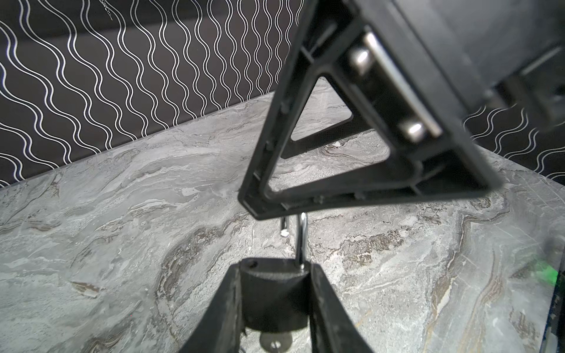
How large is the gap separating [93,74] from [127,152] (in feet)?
0.532

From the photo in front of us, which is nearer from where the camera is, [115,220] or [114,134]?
[115,220]

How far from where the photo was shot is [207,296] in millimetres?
275

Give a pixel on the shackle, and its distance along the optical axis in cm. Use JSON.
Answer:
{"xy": [302, 241], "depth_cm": 8.9}

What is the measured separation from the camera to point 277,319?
8.3cm

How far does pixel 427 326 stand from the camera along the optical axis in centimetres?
25.7

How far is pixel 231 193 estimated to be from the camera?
393mm

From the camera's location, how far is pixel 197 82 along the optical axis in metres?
0.554

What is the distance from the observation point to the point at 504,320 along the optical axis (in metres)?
0.262

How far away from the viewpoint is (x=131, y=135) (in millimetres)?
518

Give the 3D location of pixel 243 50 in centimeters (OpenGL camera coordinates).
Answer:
(-10.1, 31.8, -58.6)

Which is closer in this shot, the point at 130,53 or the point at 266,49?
the point at 130,53

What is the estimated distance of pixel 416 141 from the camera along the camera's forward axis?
5.1cm

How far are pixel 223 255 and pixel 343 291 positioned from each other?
186 mm

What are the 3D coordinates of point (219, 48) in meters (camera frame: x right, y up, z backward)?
(-0.159, 0.301, -0.545)

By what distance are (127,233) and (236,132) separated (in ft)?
1.004

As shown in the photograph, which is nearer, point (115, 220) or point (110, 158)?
point (115, 220)

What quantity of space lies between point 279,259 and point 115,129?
0.578m
